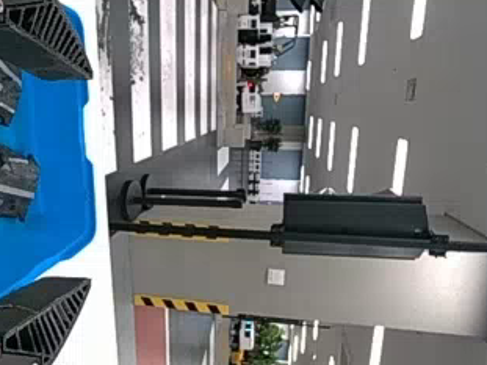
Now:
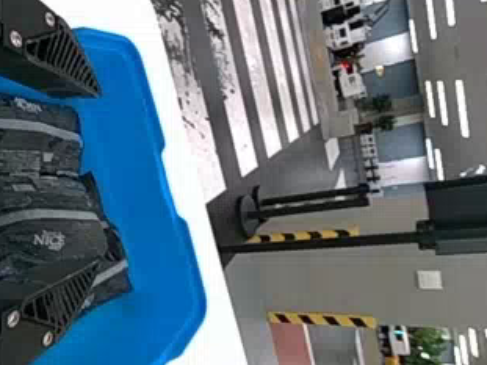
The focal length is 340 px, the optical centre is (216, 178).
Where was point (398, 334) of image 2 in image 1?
[247, 331]
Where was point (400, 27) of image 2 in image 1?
[300, 64]
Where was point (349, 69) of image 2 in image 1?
[252, 88]
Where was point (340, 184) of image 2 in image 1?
[223, 190]
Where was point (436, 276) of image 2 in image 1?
[281, 274]
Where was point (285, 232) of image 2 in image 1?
[164, 221]
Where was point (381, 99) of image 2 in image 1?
[273, 122]
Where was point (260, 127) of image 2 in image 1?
[161, 120]
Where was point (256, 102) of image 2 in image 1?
[161, 95]
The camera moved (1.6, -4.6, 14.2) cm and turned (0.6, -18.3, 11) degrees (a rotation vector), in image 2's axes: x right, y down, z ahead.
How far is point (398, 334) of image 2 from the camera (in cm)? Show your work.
Match in image 1: (247, 331)
Lens distortion: small
With the camera's turn undone = (247, 331) rotated by (-0.6, 18.3, -11) degrees = (397, 330)
Disparity in y = 330 - 334 = -4 px, too small to triangulate
Estimated depth ≈ 876.2 cm
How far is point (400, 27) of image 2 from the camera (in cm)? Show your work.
Match in image 1: (300, 64)
Lens distortion: small
With the camera's turn undone = (300, 64) rotated by (-0.6, 18.3, -11) degrees = (400, 26)
Disparity in y = 26 - 27 = -1 px, too small to triangulate
Estimated depth ≈ 1113.5 cm
